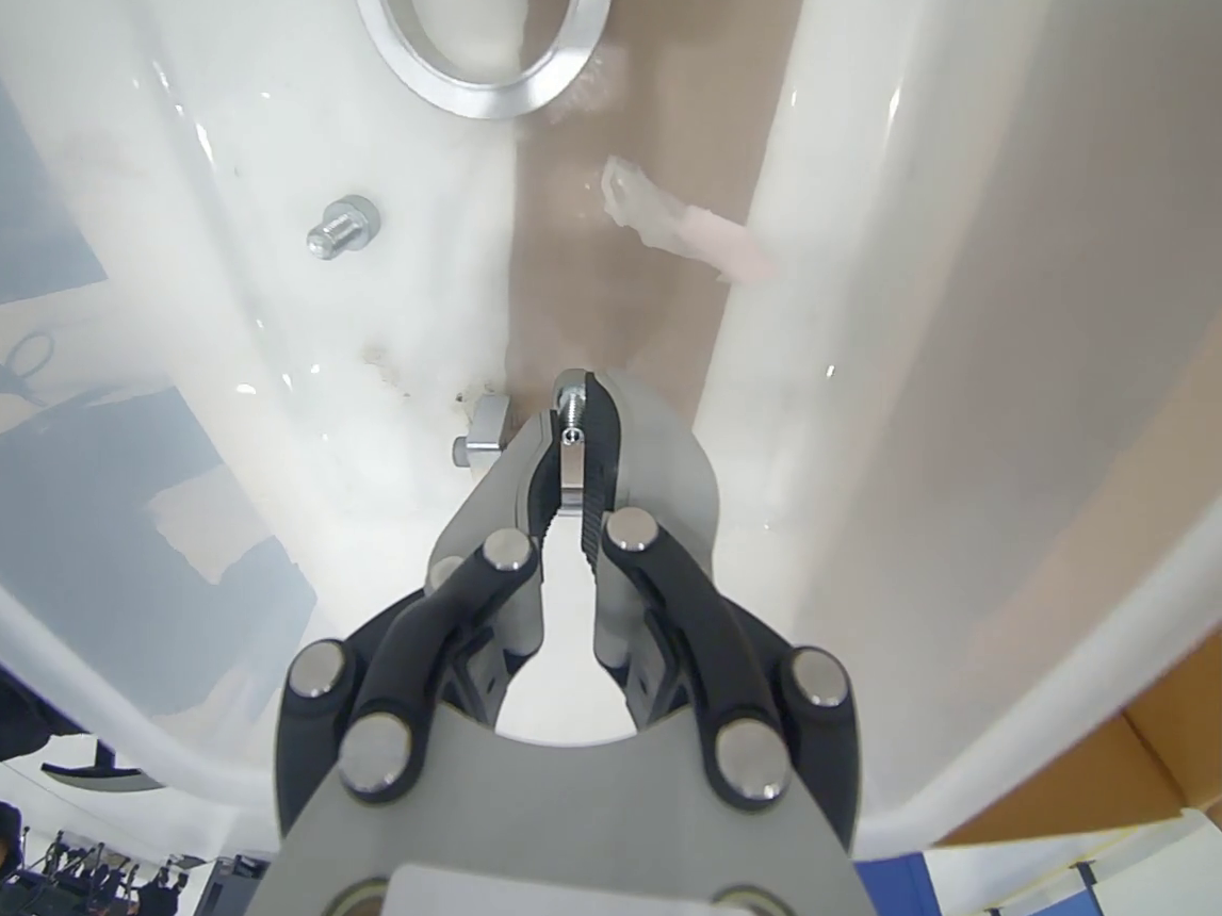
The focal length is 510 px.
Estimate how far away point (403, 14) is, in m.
0.101
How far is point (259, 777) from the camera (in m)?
0.133
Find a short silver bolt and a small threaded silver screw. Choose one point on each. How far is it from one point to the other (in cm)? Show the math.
Short silver bolt: pixel (344, 226), depth ≈ 12.5 cm
Small threaded silver screw: pixel (569, 398), depth ≈ 12.4 cm
Gap in the image plane ≈ 7.0 cm
Depth gap = 12.5 − 12.4 = 0.1 cm
Total distance = √(gap in the image plane² + depth gap²) = √(7.0² + 0.1²) = 7.0 cm
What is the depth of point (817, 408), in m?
0.161
